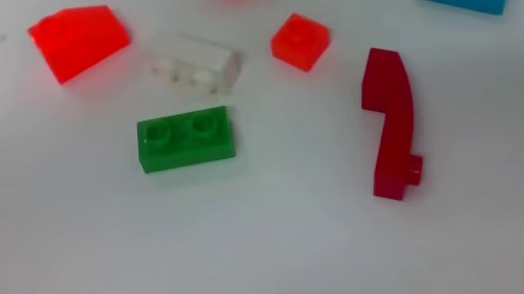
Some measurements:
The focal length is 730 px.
the bright red block located at (x=80, y=42) grip opening ... 31 mm
the green brick located at (x=187, y=139)_width ... 18 mm
the green brick located at (x=187, y=139) overall length ... 32 mm
more distant of the bright red block located at (x=80, y=42) / the dark red curved block located at (x=389, y=118) ... the bright red block
straight-line distance the dark red curved block located at (x=389, y=118) to the bright red block located at (x=80, y=42) ... 114 mm
